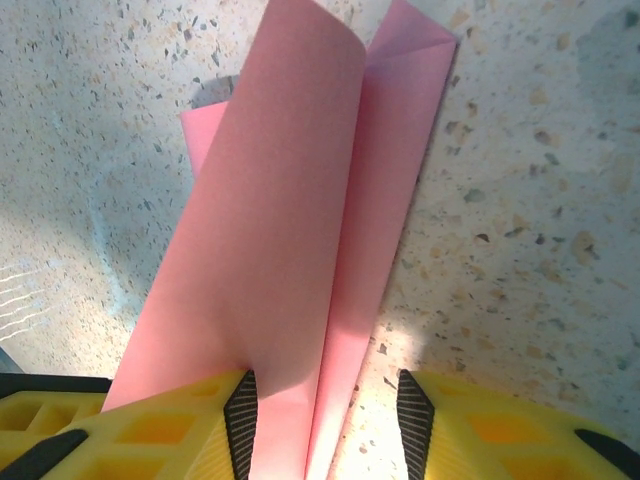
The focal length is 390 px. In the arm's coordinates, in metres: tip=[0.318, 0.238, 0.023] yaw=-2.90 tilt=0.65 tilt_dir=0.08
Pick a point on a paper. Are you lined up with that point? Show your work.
Paper: at (310, 165)
Where the gripper would land if lowered vertically: (358, 360)
Gap right in the picture ~ -0.003 m
Gap up in the picture ~ 0.052 m
Picture right, in the arm's axes = (cos(yaw), sin(yaw)) = (cos(-2.90), sin(-2.90)) = (-0.971, -0.239)
Picture up, in the arm's axes = (-sin(yaw), cos(yaw)) = (0.239, -0.971)
Move = gap right * picture right + gap up * picture up = -0.003 * (-0.971, -0.239) + 0.052 * (0.239, -0.971) = (0.015, -0.050) m
New position = tip + move = (0.318, 0.238) + (0.015, -0.050) = (0.333, 0.188) m
Distance to move = sqrt(0.015**2 + (-0.050)**2) = 0.052 m
Lined up (within 0.02 m)? 0.052 >= 0.02, so no
